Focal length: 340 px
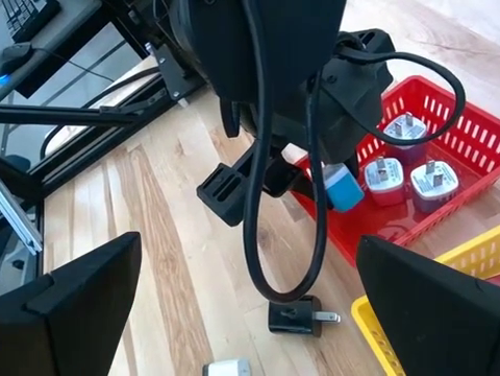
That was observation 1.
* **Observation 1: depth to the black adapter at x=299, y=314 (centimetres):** 28.1
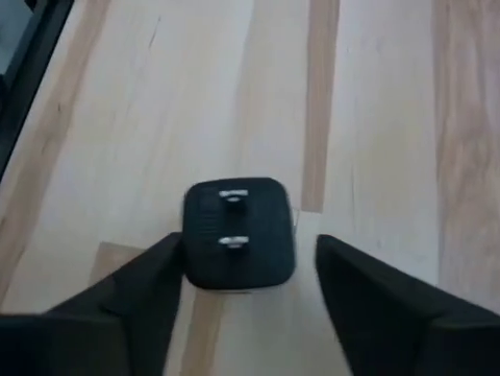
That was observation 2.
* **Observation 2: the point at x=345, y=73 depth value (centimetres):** 15.9
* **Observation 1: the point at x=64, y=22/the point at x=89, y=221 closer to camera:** point at x=89, y=221
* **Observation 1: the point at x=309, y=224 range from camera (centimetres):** 35.1
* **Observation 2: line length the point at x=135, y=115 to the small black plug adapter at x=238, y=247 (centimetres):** 9.2
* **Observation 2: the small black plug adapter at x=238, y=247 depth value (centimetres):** 9.4
